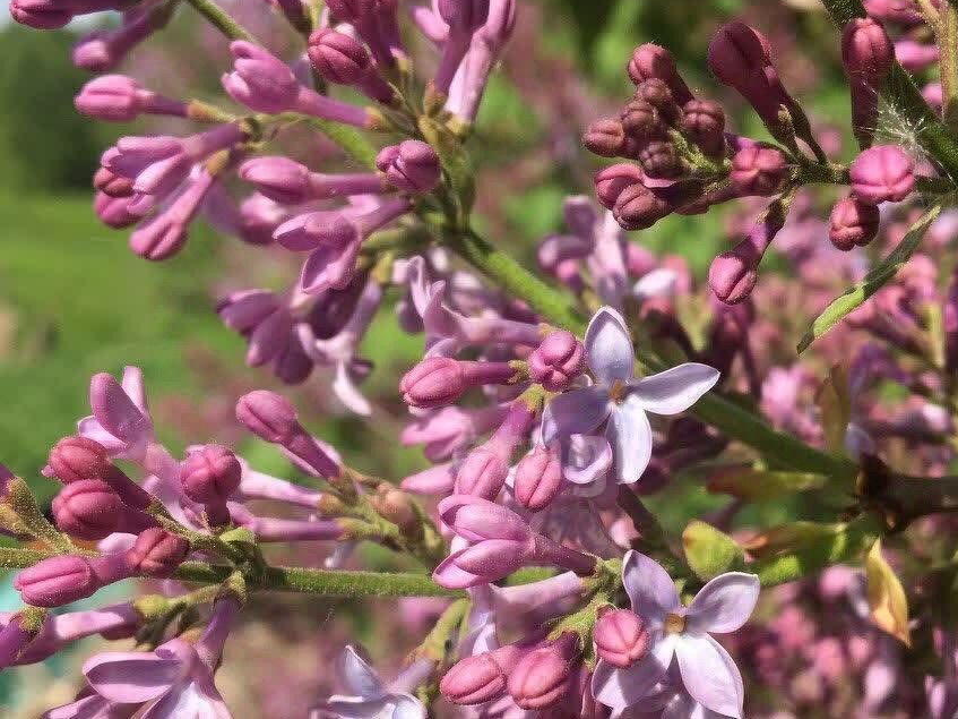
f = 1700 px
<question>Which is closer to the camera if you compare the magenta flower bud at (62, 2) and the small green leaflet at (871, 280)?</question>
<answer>Should be the small green leaflet.</answer>
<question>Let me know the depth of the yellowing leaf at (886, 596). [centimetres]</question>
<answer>Maybe 16.0cm.</answer>
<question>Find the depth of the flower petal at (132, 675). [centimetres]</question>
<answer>It's about 14.5cm away.</answer>
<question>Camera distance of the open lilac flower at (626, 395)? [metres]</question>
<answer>I'd say 0.152m.</answer>
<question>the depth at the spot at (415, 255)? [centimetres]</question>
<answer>The depth is 16.9cm.</answer>
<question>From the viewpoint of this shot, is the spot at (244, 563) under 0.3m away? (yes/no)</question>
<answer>Yes.</answer>
